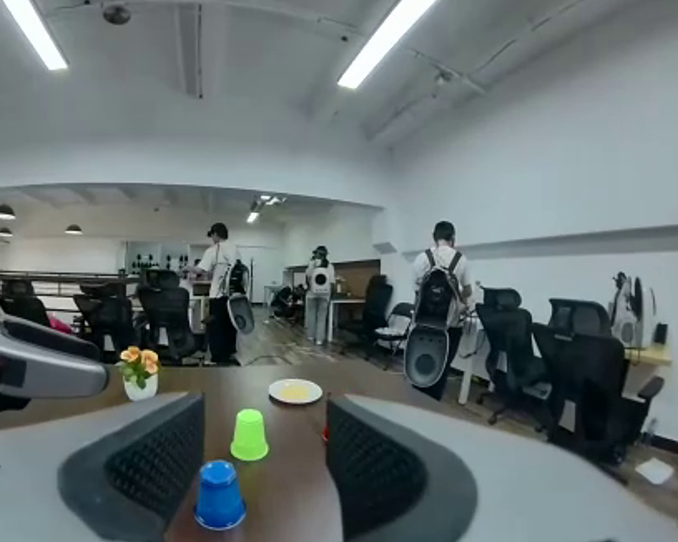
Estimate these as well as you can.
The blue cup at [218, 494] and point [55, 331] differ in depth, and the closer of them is point [55, 331].
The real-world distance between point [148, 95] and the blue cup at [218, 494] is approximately 3.74 meters.
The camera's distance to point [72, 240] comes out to 2.95 meters.
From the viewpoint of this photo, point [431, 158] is 3.01 meters away.
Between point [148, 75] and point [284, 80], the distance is 1.65 meters.
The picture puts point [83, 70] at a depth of 1.41 meters.
